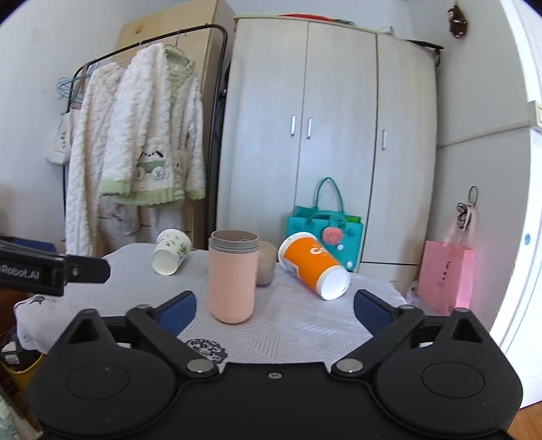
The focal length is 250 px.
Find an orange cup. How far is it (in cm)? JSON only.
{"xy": [301, 254], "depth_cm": 44.5}
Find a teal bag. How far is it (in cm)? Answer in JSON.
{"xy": [339, 231], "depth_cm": 91.7}
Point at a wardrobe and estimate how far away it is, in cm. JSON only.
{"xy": [339, 101], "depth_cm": 100.5}
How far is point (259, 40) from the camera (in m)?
0.933
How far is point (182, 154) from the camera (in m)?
0.986
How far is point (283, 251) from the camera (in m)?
0.482
